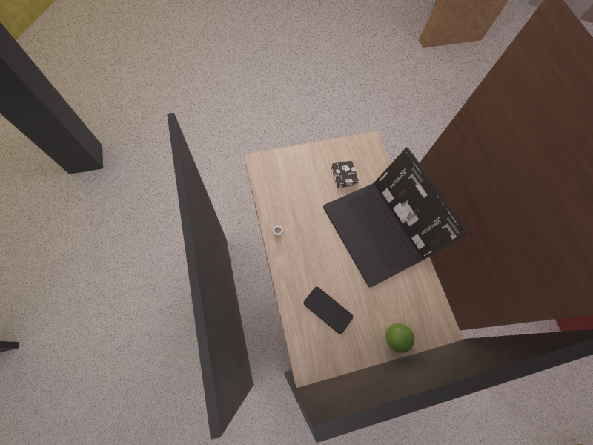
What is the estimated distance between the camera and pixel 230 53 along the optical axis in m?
2.457

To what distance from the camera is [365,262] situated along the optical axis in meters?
1.015

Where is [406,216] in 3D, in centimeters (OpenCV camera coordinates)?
(35.4, -2.0, 104.1)

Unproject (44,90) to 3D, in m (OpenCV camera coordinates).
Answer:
(-1.188, -0.619, 1.524)

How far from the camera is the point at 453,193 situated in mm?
1394

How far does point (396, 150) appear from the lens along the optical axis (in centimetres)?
221.9

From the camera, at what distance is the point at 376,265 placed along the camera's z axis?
3.330 ft

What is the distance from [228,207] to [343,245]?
3.636 ft

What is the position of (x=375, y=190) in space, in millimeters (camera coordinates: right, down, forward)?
(272, -111, 1114)

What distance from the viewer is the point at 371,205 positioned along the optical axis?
1.092 metres

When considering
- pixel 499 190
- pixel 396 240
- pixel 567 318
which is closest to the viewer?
pixel 396 240

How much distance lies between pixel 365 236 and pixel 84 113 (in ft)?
6.999

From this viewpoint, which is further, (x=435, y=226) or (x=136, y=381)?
(x=136, y=381)

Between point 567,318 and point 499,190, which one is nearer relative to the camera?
point 499,190

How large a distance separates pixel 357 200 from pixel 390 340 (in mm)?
449

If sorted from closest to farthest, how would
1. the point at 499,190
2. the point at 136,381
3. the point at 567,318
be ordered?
the point at 499,190, the point at 136,381, the point at 567,318

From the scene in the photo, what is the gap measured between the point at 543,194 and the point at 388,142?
1353 mm

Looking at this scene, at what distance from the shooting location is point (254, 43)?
251.0 cm

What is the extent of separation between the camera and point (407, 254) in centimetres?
103.3

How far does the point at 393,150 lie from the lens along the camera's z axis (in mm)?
2217

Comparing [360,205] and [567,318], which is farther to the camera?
[567,318]

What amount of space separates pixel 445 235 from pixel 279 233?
19.44 inches

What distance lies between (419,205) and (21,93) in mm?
1721
